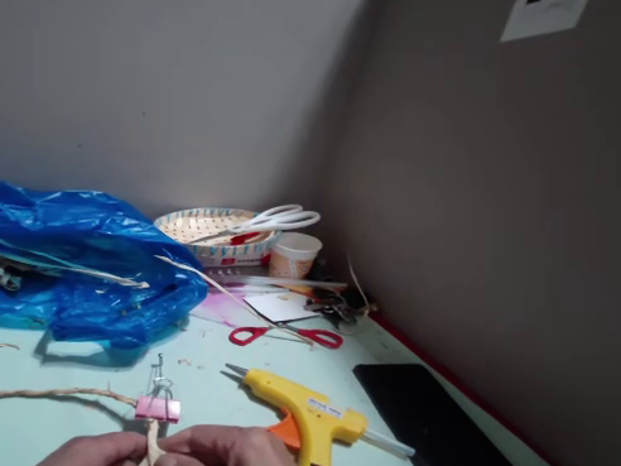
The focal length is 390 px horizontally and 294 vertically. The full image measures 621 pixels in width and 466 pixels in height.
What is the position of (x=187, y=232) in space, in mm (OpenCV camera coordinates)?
(-181, -1, 565)

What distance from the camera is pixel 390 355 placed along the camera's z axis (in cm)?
45.2

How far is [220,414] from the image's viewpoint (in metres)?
0.310

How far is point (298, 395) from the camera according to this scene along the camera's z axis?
336 mm

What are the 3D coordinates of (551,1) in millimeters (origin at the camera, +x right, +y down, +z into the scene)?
(172, -231, 366)

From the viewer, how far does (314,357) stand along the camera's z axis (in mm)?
419

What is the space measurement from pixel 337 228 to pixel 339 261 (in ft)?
0.217

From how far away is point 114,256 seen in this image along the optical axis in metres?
0.461

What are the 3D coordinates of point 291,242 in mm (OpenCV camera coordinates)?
(-30, 17, 576)

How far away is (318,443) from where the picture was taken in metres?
0.294

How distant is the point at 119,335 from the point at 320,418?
7.28 inches

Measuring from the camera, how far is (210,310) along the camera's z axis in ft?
1.496

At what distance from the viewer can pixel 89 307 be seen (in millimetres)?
346

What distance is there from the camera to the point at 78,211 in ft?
1.243
